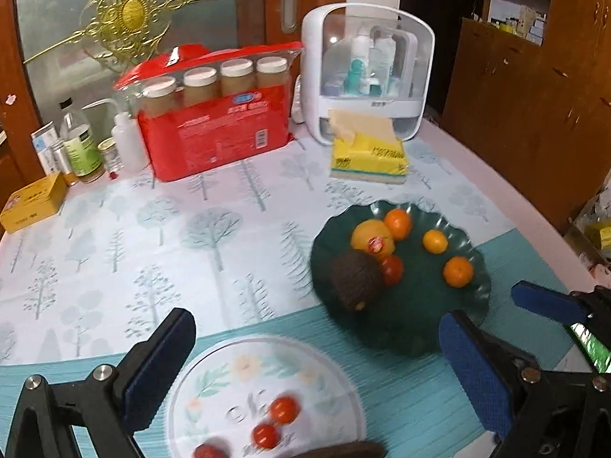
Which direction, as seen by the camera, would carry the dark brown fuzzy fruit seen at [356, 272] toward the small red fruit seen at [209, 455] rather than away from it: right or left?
left
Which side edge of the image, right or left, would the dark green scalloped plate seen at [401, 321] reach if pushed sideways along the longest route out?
left
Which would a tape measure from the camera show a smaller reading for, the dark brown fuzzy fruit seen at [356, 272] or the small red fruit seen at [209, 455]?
the small red fruit
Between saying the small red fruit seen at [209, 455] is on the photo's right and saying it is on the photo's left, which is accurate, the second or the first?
the second
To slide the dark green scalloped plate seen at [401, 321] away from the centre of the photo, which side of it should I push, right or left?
left
